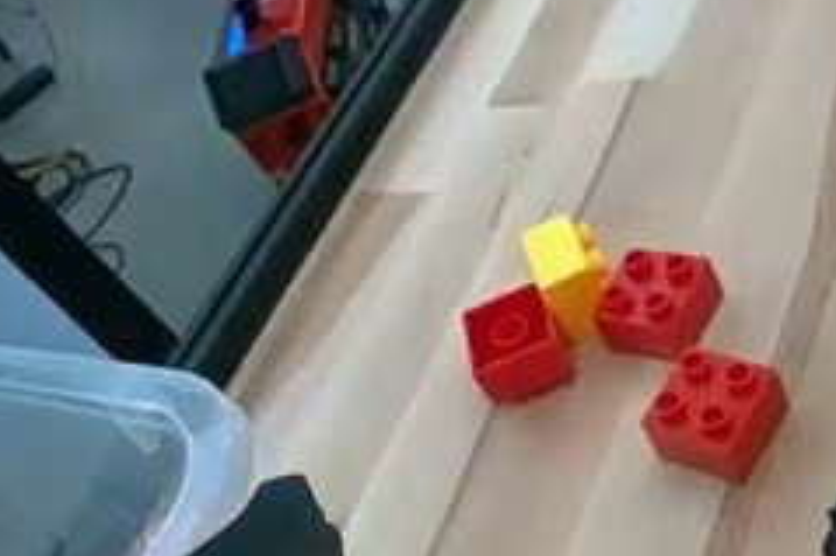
Is a left pan the correct fix for the small red four-stud block @ column 718, row 410 being off-centre?
1. no
2. yes
Answer: 1. no
Pushing the small red four-stud block @ column 718, row 410 from its right side in the image, would it travel toward the edge or the middle of the photo?
1. the middle
2. the edge
Answer: 1. the middle
